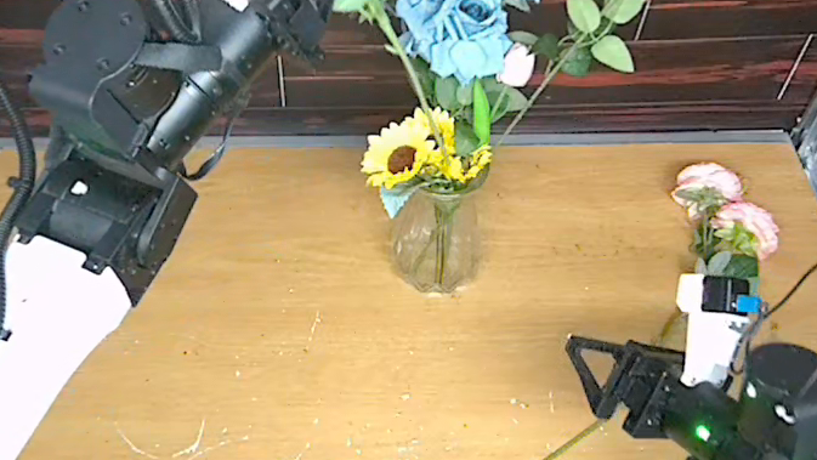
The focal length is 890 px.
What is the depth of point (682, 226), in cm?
112.2
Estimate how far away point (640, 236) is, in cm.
113.1
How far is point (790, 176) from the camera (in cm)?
118.0
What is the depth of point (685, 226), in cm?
111.6
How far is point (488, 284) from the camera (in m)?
1.082
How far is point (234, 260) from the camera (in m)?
1.093
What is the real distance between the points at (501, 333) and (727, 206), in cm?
33.0
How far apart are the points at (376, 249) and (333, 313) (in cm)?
11.0
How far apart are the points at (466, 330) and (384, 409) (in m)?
0.148
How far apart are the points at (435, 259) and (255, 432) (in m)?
0.279
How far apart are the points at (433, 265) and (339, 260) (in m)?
0.136
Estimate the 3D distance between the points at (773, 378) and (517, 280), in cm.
47.6
